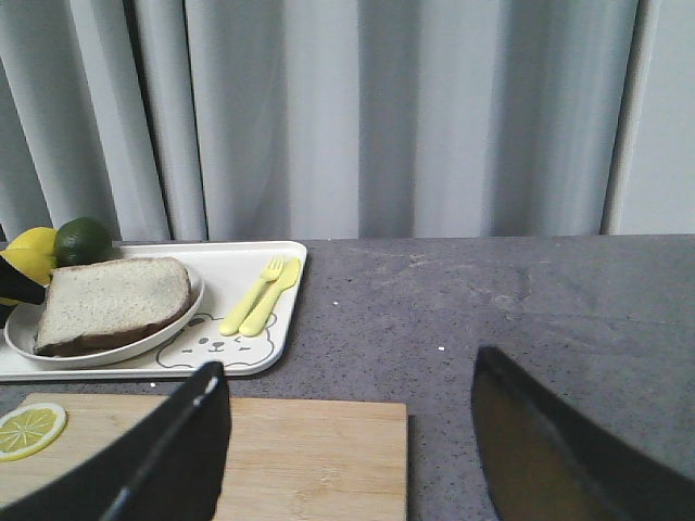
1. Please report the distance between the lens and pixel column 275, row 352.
around 50.7 cm
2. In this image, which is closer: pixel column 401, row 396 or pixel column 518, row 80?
pixel column 401, row 396
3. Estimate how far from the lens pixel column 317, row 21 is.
around 65.4 cm
